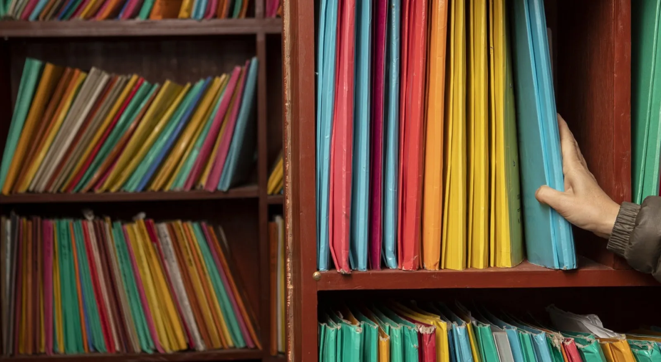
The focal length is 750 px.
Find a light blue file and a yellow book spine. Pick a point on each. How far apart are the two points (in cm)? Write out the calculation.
Light blue file: pixel (242, 136), depth ≈ 178.8 cm
Yellow book spine: pixel (164, 292), depth ≈ 181.6 cm
Difference in the image plane ≈ 42.2 cm
Depth difference = 181.6 - 178.8 = 2.8 cm
Straight-line distance = √(difference in the image plane² + depth difference²) = √(42.2² + 2.8²) = 42.3 cm
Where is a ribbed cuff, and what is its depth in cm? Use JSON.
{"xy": [623, 228], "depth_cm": 100.7}
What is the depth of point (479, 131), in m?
1.052
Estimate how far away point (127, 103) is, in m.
1.779
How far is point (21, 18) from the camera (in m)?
1.743
